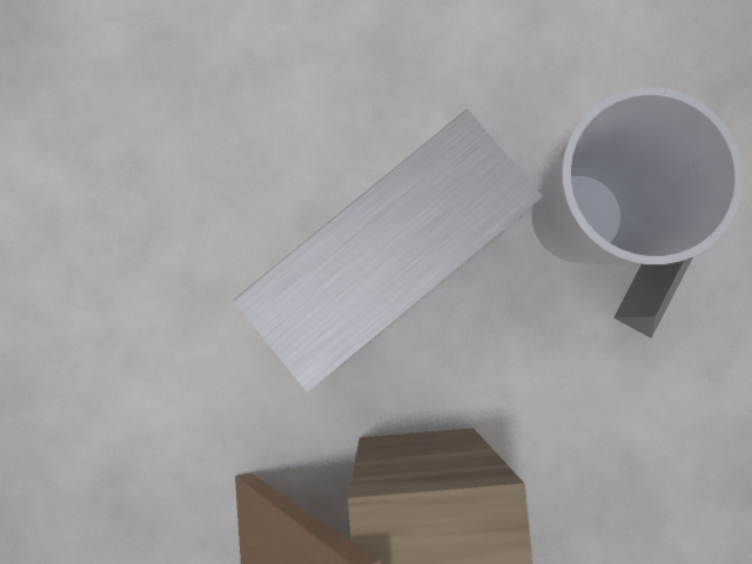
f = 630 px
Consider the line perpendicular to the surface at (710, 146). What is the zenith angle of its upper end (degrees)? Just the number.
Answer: 83
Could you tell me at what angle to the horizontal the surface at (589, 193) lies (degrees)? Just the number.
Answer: 0
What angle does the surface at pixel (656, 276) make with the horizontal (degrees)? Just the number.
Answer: 90
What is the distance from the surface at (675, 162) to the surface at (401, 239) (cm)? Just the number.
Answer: 12.2
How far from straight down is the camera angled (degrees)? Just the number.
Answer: 4
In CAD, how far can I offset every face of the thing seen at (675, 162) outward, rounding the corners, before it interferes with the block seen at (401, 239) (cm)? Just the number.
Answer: 0.6
